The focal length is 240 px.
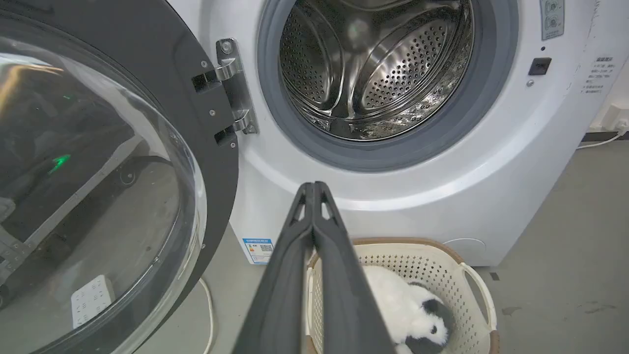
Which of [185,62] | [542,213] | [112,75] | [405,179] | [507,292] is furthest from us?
[542,213]

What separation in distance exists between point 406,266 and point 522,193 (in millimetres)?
268

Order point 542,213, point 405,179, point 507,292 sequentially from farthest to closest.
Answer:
point 542,213 > point 507,292 > point 405,179

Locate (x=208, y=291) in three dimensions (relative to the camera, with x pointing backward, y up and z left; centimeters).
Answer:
(-61.7, -31.2, 26.6)

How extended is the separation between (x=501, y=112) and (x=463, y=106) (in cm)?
5.2

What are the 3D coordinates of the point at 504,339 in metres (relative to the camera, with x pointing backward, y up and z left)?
(-0.459, -0.341, -0.392)

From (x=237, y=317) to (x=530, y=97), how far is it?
0.694 m

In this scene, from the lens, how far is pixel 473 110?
13.61 inches

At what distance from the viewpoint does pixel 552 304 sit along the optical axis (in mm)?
494

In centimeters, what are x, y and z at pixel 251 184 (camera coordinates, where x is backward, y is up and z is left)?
(-44.9, -2.5, 11.1)

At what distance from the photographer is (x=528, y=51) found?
0.952ft

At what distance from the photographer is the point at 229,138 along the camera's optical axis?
343mm

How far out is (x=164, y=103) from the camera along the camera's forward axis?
256 mm

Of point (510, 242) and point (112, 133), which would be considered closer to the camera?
point (112, 133)

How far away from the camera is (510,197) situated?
41.2 centimetres

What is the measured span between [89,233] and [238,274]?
0.441 metres

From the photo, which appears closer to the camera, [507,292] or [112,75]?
[112,75]

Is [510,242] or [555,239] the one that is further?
[555,239]

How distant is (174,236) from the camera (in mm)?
304

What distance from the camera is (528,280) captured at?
0.540 meters

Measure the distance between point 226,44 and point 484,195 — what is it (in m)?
0.480

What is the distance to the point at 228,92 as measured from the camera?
1.158 feet

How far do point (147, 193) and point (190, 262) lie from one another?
0.100 m
